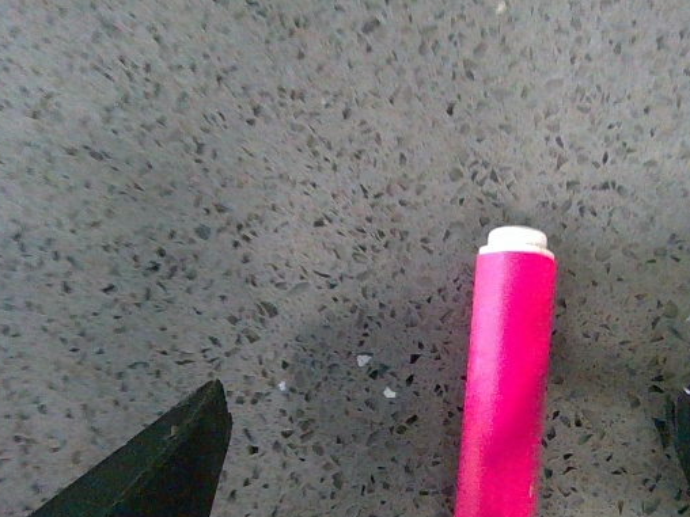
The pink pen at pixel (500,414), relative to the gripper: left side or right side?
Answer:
Right, no doubt.
